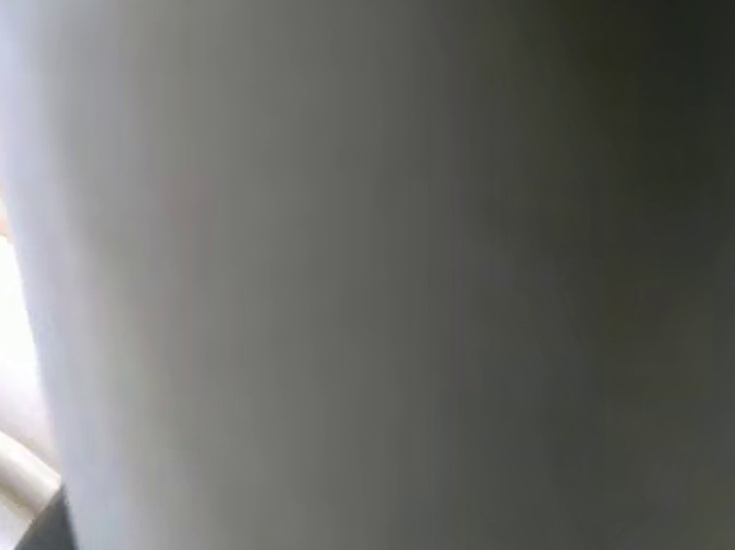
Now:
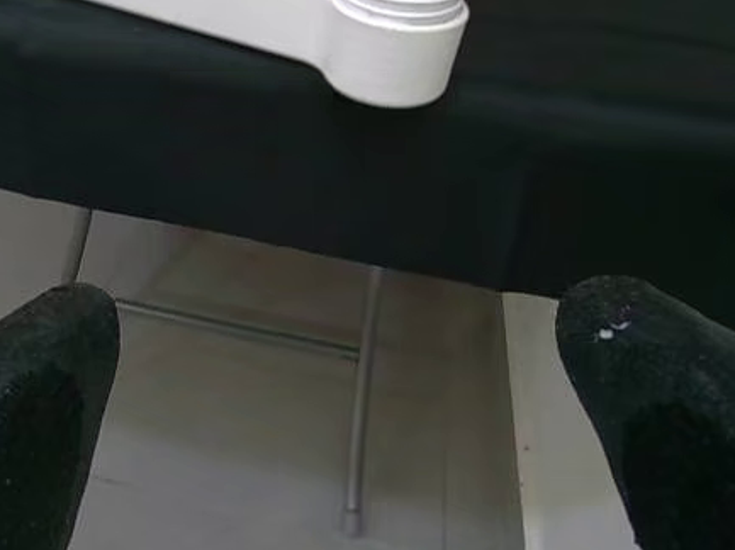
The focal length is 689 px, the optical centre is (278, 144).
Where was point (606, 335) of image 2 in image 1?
on the gripper
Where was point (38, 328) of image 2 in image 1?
on the gripper
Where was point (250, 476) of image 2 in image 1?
out of view
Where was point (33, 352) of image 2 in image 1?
on the gripper
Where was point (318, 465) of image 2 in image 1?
out of view
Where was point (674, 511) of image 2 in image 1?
on the gripper
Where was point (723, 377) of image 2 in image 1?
on the gripper
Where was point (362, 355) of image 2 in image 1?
out of view
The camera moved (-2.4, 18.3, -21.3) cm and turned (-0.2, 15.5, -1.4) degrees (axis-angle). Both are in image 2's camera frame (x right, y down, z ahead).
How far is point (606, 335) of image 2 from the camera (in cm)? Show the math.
In image 1: it moves with the camera, so can't triangulate
Depth by eye ≈ 8.2 cm
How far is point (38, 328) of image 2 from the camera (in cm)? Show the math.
In image 1: it moves with the camera, so can't triangulate
Depth by eye ≈ 7.7 cm
